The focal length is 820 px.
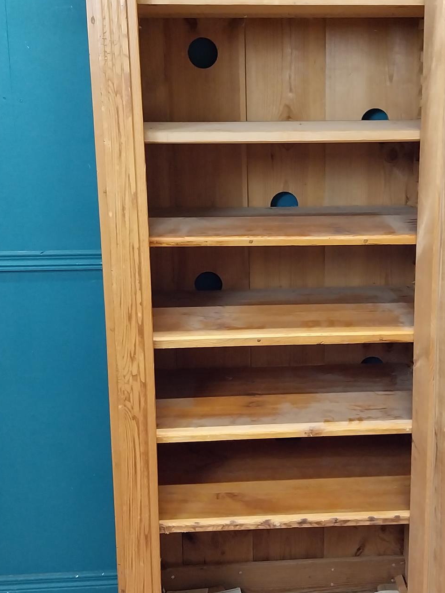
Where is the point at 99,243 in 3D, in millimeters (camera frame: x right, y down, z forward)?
(-337, -149, 2311)

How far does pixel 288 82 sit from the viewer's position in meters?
2.13

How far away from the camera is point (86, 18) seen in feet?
6.24

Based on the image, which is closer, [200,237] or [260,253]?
[200,237]

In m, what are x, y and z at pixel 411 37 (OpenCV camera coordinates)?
(0.49, -0.68, 2.09)

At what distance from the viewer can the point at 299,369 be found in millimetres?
2284

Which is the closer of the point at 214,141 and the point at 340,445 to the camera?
the point at 214,141

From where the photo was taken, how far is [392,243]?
5.86 feet

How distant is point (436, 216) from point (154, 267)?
2.80 feet

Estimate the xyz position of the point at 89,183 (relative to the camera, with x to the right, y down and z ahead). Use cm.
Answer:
(-35, -30, 224)

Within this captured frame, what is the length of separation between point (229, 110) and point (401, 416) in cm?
90

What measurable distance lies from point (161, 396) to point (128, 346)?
0.38m

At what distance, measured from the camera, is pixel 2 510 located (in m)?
2.45

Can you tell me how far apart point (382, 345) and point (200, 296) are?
57 cm

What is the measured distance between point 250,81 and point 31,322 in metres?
0.89

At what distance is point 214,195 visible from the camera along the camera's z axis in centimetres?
221

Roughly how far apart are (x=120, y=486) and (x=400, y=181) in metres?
1.07

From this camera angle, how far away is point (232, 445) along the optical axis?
91.3 inches

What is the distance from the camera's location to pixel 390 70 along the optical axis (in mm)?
2115

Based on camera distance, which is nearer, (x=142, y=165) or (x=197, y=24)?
(x=142, y=165)

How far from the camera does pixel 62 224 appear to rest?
227 centimetres
